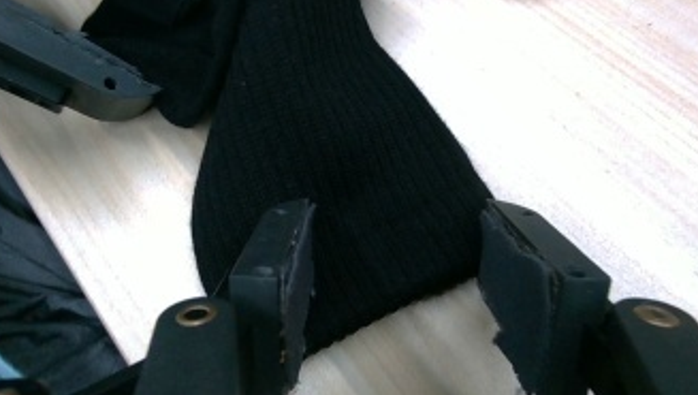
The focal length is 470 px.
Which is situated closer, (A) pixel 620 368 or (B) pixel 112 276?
(A) pixel 620 368

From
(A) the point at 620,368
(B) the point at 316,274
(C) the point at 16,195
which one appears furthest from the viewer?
(C) the point at 16,195

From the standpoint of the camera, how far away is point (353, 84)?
11.0cm

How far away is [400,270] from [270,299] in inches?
1.34

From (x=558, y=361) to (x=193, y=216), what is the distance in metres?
0.077

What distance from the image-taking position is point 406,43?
5.38 inches

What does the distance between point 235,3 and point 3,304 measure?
0.511ft

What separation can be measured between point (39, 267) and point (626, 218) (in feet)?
0.700

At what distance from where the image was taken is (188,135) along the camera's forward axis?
0.136 m

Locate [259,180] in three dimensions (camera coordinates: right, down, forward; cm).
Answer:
(-1.9, -0.4, 9.9)

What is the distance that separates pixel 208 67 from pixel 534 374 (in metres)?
0.113

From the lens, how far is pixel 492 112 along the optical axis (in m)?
0.126

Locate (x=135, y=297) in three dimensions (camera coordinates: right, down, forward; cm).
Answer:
(-5.5, 2.6, 12.0)

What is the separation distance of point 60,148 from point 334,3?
9.2 cm

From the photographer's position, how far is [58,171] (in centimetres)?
13.7

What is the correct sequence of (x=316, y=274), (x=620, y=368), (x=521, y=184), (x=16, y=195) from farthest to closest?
1. (x=16, y=195)
2. (x=521, y=184)
3. (x=316, y=274)
4. (x=620, y=368)

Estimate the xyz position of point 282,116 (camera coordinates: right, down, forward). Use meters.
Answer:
(-0.014, -0.018, 0.103)

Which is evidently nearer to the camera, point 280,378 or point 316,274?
point 280,378

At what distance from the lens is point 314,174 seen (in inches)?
3.90

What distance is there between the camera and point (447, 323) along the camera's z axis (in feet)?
0.355

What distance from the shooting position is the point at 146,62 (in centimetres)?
13.8

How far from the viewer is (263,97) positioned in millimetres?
108

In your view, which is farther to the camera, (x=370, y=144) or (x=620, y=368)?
(x=370, y=144)
